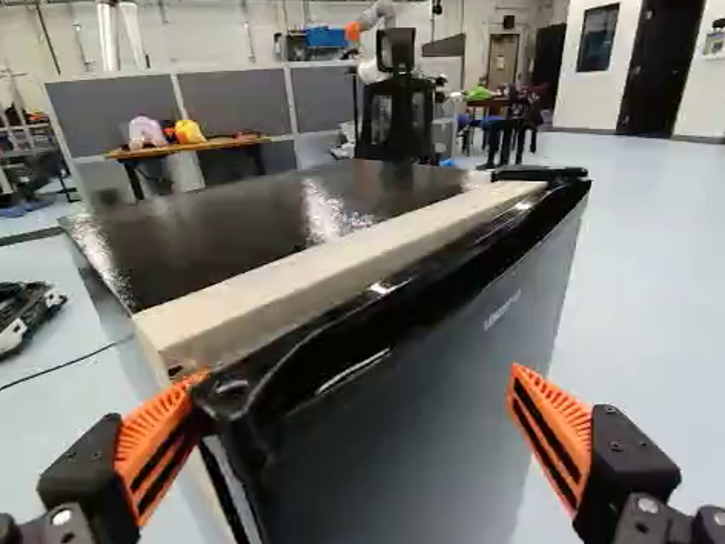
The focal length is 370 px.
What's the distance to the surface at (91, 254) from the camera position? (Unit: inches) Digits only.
11.3
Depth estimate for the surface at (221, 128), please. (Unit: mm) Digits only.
2719
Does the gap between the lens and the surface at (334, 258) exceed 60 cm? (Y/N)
N.
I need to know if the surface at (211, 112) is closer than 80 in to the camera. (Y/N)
N.
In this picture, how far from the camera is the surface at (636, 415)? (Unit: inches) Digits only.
41.5
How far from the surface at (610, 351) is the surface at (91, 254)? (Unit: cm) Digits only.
156.8
